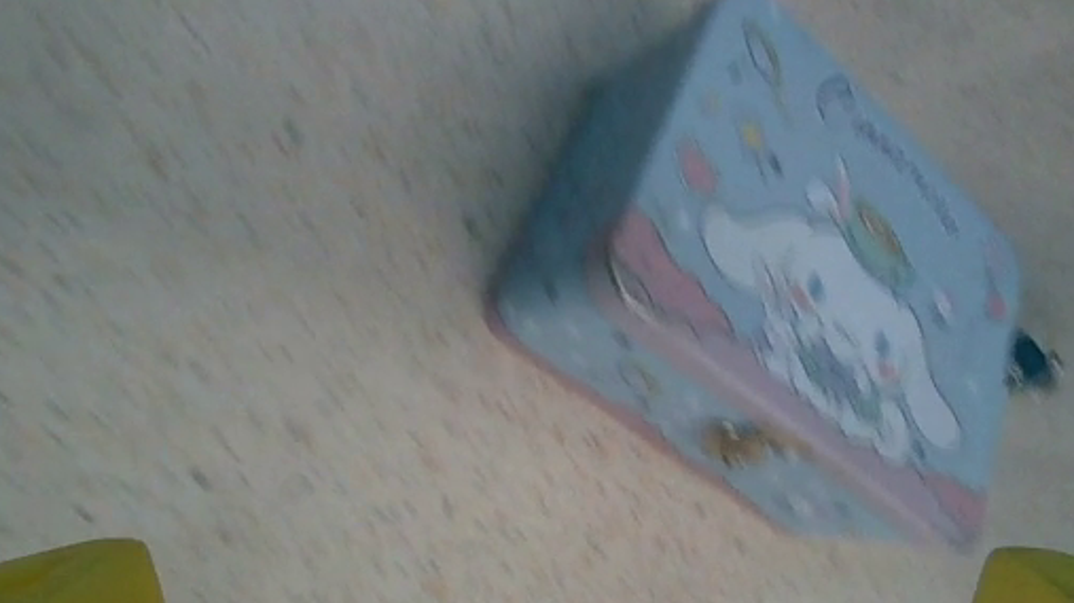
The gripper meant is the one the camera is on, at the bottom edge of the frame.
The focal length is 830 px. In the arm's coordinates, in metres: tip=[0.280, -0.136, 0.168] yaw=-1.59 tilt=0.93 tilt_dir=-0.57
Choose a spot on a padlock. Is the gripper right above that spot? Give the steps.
Padlock: pixel (1030, 356)
Spot straight below the gripper: (231, 545)
Offset right in the image ~ 0.397 m
Offset up in the image ~ 0.093 m
Image right, in the arm's axes = (cos(yaw), sin(yaw)) = (cos(-1.59), sin(-1.59)) = (-0.019, -1.000)
Image up, in the arm's axes = (-sin(yaw), cos(yaw)) = (1.000, -0.019)
Move = offset right * image right + offset up * image up = 0.397 * (-0.019, -1.000) + 0.093 * (1.000, -0.019) = (0.085, -0.399) m
New position = tip + move = (0.280, -0.136) + (0.085, -0.399) = (0.365, -0.535) m
Distance to move = sqrt(0.085**2 + (-0.399)**2) = 0.408 m
Lined up (within 0.02 m)? 0.408 >= 0.02, so no
